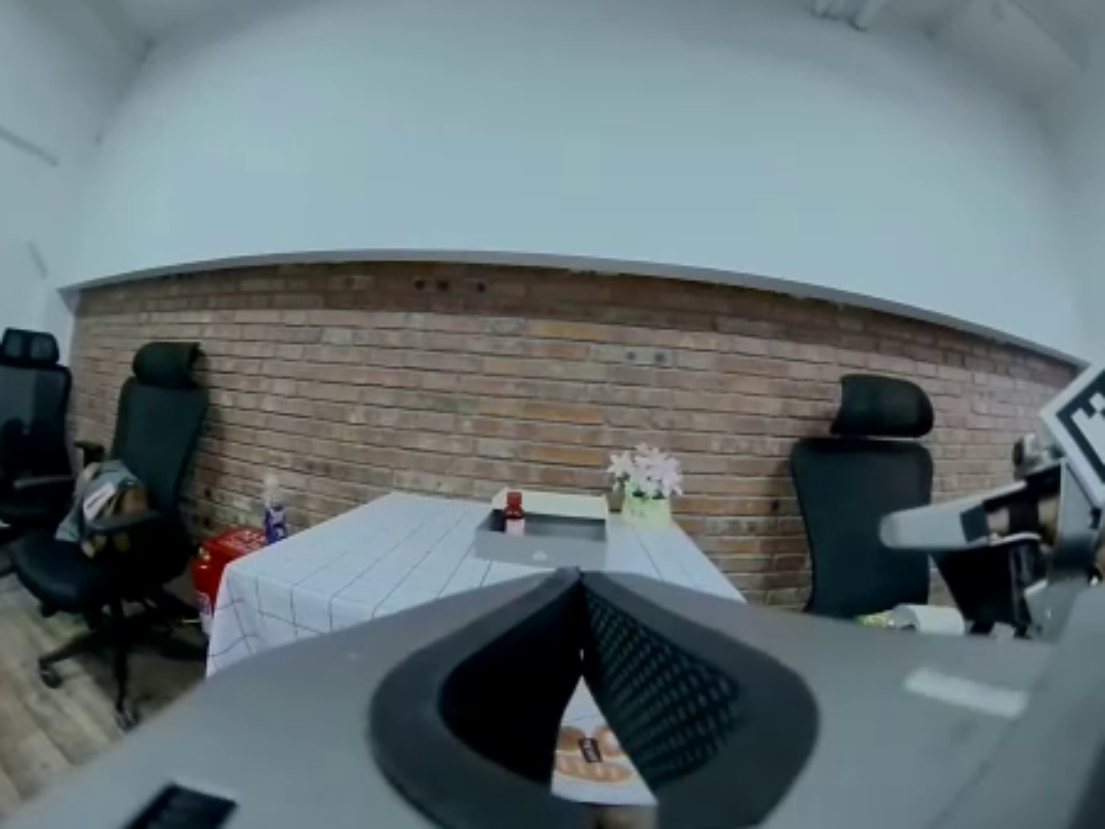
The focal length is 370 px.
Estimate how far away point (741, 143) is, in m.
0.899
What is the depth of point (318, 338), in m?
1.056
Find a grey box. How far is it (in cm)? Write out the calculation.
Pixel: (557, 542)
Opposite edges: (477, 535), (607, 546)
Size in pixels = √((607 − 477)² + (546 − 535)²) = 130 px
True size ≈ 22.9 cm
Distance = focal length × true size ÷ size in pixels = 370 × 22.9 ÷ 130 = 65.2 cm
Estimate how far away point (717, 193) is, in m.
0.905
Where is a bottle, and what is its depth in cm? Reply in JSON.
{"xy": [274, 520], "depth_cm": 89.8}
